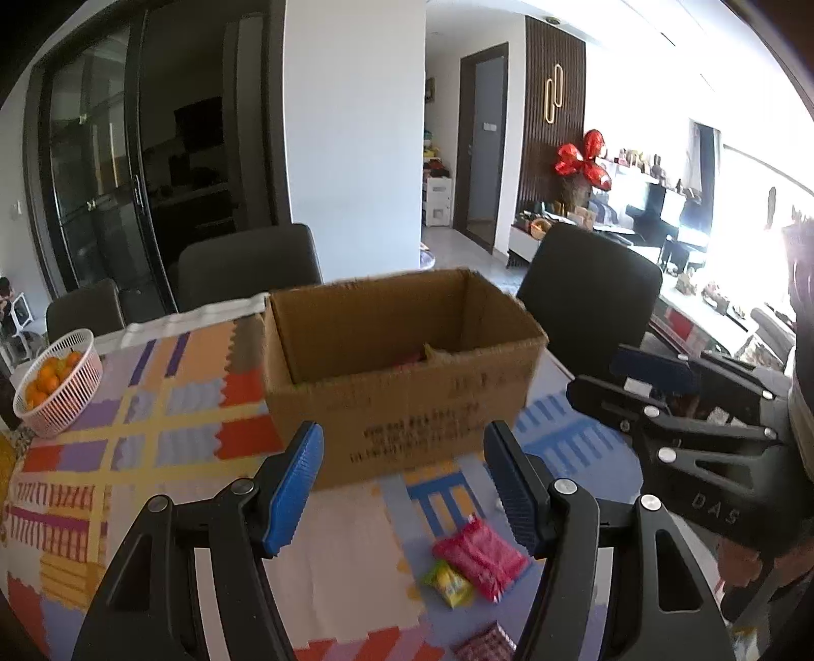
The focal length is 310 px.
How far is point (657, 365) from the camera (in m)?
0.131
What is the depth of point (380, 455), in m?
0.270
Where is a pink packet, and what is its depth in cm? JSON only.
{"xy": [481, 560], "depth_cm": 21.4}
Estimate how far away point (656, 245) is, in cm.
252.7
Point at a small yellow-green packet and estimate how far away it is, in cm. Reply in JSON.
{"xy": [448, 582], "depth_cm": 20.2}
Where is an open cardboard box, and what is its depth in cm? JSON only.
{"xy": [402, 377], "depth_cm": 21.5}
